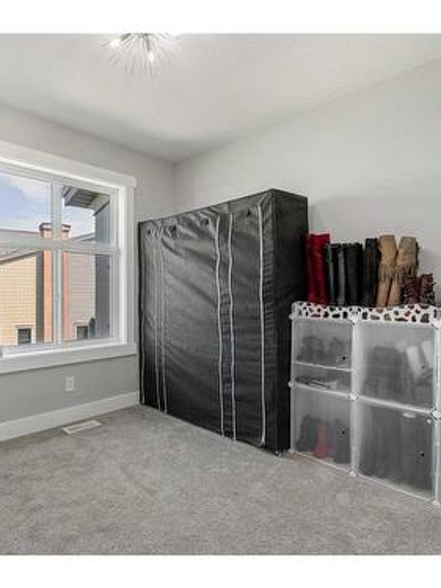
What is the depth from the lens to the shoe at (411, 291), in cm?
210.7
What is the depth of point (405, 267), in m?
2.164
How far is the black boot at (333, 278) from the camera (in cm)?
239.8
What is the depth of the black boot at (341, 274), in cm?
235.4
